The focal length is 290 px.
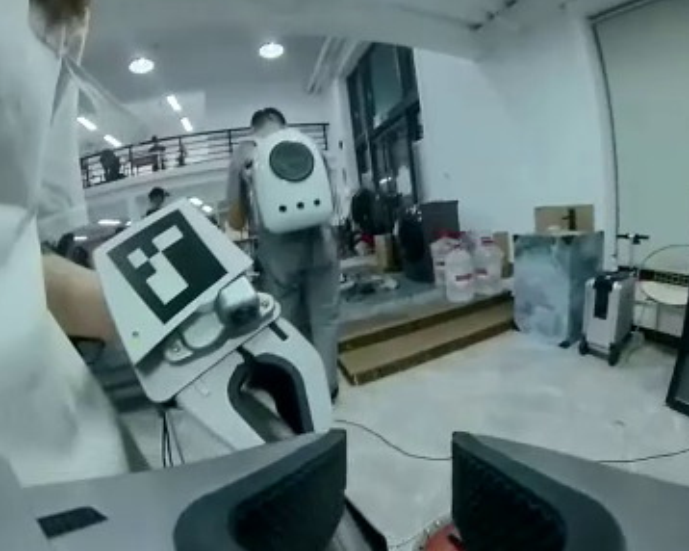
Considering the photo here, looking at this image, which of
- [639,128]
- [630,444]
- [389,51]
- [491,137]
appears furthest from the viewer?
[389,51]

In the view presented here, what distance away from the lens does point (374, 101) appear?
18.846ft

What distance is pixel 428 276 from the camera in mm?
3044

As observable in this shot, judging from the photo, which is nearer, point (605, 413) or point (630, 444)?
point (630, 444)

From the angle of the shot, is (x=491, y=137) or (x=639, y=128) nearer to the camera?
(x=639, y=128)

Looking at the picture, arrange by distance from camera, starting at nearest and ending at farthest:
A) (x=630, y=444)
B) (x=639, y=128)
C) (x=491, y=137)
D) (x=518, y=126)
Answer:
1. (x=630, y=444)
2. (x=639, y=128)
3. (x=518, y=126)
4. (x=491, y=137)

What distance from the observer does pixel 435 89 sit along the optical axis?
3300 millimetres

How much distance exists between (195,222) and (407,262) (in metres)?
3.35

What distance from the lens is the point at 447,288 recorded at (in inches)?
102.81

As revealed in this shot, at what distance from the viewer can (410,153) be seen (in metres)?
4.71

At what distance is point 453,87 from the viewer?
118.07 inches

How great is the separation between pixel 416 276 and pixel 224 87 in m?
7.29

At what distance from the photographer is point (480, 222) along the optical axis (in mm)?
3071

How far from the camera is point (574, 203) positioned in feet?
6.25

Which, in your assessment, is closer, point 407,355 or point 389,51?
point 407,355

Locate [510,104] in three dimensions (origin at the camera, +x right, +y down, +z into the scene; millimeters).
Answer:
(1539, -1694, 2298)

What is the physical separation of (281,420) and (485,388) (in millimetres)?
1652

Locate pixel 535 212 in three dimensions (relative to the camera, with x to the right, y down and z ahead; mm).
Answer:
(1726, -603, 2265)

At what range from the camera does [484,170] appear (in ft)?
9.34

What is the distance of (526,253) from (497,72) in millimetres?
1947

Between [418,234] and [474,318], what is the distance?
1.17 m

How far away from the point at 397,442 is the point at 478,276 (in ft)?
6.17

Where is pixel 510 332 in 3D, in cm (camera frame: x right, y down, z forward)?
(136.7, 46.9, 211.0)
